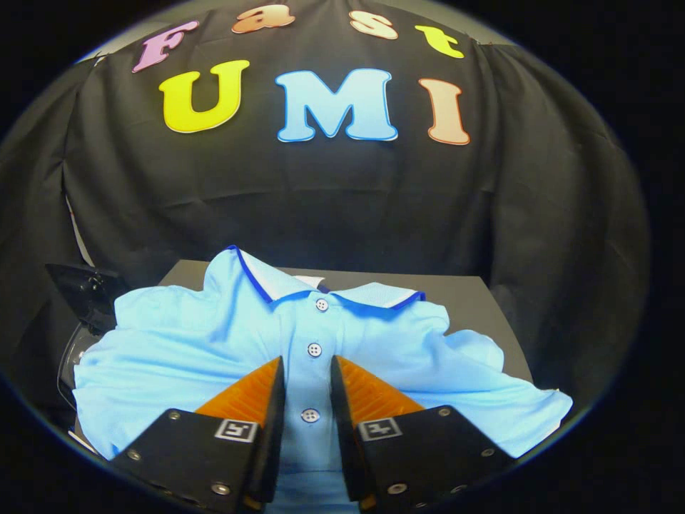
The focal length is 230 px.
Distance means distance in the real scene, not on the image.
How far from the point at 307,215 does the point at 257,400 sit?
0.707 m

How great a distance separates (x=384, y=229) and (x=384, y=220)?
3.5 centimetres

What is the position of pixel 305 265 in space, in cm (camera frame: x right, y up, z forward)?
(-13.6, -3.4, 84.6)

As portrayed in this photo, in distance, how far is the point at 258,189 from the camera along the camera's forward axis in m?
0.687

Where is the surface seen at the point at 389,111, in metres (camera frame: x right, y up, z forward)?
(0.154, 0.492, 0.555)

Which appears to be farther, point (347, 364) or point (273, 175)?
point (273, 175)

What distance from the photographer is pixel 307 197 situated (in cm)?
71.3

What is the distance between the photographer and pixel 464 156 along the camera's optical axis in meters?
0.620

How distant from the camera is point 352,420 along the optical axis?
0.234ft

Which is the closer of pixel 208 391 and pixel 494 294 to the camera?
pixel 208 391

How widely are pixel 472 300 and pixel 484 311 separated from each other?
22mm

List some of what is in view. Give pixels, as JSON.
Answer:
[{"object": "light blue polo shirt", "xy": [193, 349]}, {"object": "collar", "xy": [279, 283]}]

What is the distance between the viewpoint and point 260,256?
2.681 ft

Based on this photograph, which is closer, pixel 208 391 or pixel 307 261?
pixel 208 391

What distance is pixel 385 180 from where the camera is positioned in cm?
67.9

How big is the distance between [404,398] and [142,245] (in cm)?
96.9

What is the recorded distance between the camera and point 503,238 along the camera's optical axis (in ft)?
2.111

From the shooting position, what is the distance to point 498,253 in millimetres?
667
